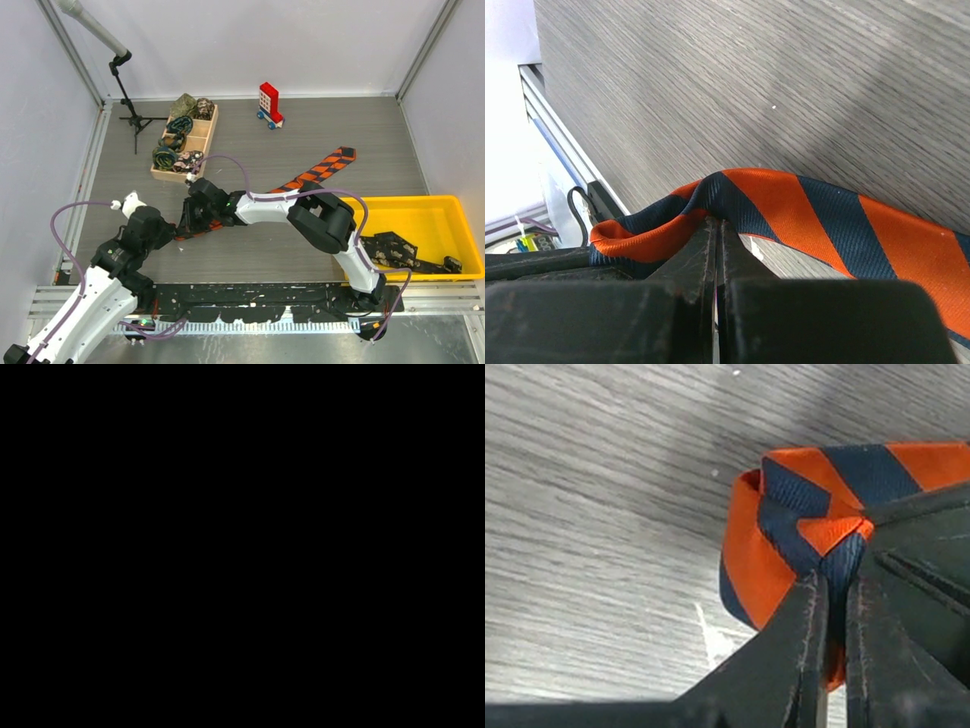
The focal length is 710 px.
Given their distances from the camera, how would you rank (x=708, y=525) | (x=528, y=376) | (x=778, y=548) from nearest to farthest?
(x=778, y=548), (x=528, y=376), (x=708, y=525)

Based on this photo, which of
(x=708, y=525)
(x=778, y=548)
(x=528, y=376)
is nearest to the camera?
(x=778, y=548)

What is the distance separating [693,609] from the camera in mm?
220

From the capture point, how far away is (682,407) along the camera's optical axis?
0.671ft

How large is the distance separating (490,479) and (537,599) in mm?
35

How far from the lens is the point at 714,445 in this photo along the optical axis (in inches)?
8.27

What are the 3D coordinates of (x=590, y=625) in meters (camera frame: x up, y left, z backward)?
(-0.022, 0.038, -0.212)

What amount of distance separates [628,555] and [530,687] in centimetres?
4.5

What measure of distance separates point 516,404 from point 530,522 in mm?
31

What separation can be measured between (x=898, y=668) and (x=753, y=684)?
0.020 metres

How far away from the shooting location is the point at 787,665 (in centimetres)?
9.5

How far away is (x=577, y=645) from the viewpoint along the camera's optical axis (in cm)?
21.2

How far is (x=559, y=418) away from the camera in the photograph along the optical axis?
196mm

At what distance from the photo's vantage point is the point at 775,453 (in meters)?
0.197

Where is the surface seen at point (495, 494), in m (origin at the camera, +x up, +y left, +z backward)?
(0.014, 0.059, -0.196)

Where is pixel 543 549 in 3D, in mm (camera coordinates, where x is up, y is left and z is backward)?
(-1, 49, -203)

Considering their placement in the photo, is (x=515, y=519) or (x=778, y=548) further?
(x=515, y=519)

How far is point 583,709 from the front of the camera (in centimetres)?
3.6

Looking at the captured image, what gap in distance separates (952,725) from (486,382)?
0.584ft

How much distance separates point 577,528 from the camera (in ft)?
0.671

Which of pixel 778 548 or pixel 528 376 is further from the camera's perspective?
pixel 528 376

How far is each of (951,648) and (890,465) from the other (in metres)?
0.064
